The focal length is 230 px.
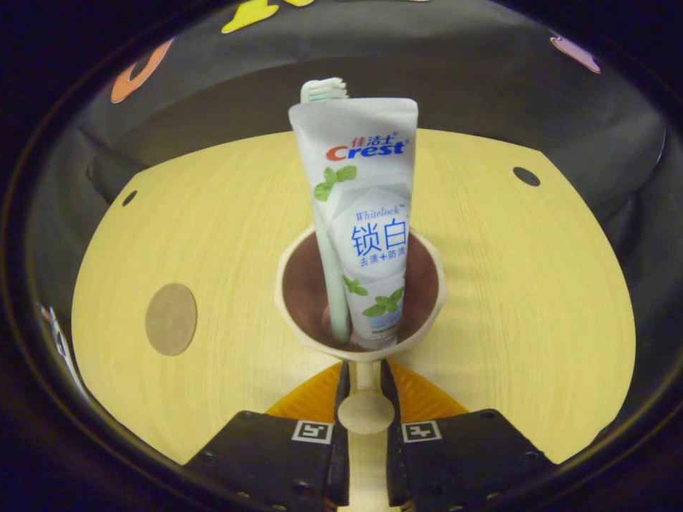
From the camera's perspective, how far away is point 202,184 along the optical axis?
336 millimetres

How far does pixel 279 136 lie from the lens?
0.391m

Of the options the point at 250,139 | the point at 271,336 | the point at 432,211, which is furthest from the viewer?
the point at 250,139

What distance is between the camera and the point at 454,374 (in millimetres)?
142

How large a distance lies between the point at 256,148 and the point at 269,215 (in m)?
0.224

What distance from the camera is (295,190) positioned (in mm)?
287

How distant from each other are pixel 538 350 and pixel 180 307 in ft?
1.249

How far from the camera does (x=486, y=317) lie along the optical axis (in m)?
0.163

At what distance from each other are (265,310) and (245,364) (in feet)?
0.206

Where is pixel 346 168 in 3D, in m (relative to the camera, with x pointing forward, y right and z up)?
(0.073, 0.001, 0.035)

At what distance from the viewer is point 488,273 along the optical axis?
185 millimetres

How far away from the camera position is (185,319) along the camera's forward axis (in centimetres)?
20.1

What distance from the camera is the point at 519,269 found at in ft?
0.594

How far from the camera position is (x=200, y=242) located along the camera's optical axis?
10.24 inches

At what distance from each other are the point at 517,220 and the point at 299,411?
0.991 feet

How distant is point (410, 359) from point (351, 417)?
101mm

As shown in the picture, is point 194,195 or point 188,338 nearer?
point 188,338

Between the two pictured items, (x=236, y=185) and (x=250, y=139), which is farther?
(x=250, y=139)

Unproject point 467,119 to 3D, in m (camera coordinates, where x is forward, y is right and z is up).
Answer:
(0.309, 0.228, 0.305)

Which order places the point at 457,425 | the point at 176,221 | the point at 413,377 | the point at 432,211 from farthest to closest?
the point at 176,221
the point at 432,211
the point at 413,377
the point at 457,425

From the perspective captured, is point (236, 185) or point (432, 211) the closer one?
point (432, 211)

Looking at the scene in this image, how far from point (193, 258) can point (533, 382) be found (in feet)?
1.330

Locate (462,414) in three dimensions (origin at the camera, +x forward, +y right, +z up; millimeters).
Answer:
(55, 43, -68)
